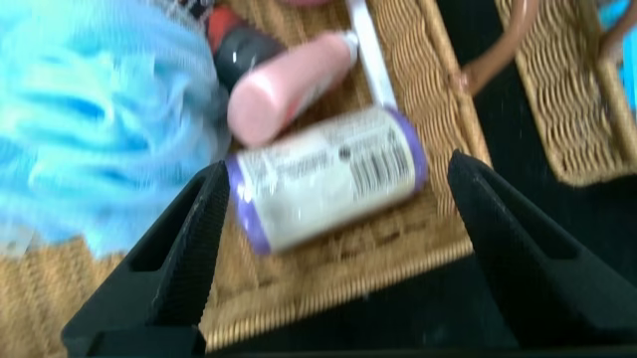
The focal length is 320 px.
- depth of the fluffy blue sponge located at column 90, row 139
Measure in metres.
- That's 0.126 m.
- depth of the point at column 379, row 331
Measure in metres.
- That's 0.243 m.
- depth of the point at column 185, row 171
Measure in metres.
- That's 0.156 m.
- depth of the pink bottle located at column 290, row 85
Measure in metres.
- That's 0.183 m.
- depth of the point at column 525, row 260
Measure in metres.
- That's 0.080 m.
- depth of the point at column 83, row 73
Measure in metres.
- That's 0.124 m.
